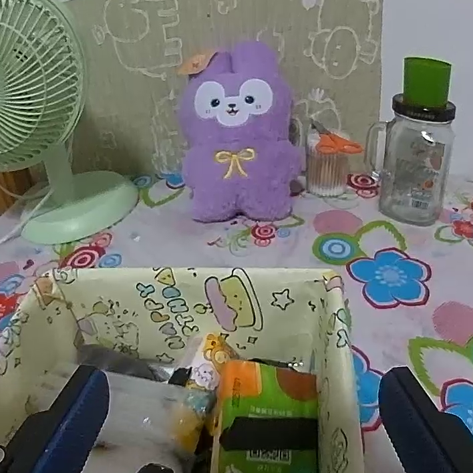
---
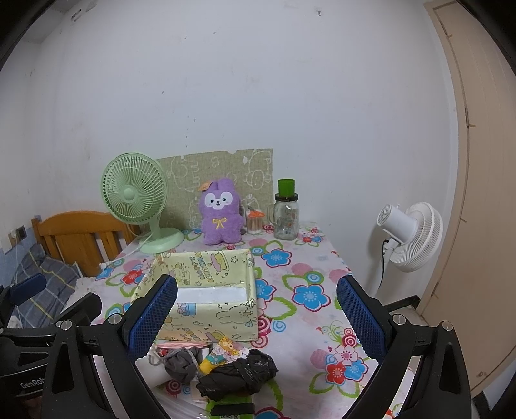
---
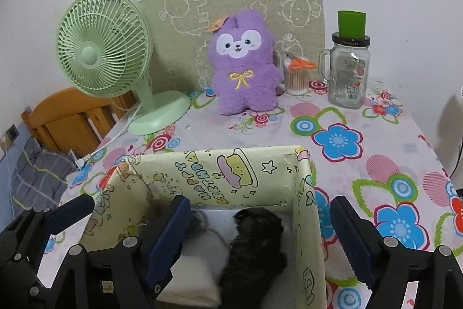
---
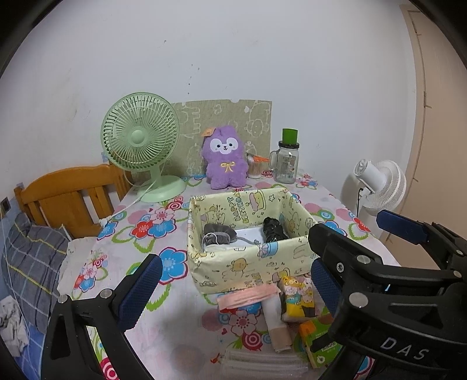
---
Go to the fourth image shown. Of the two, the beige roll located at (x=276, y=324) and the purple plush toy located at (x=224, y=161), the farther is the purple plush toy.
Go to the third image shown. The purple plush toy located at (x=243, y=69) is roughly 11.9 centimeters across.
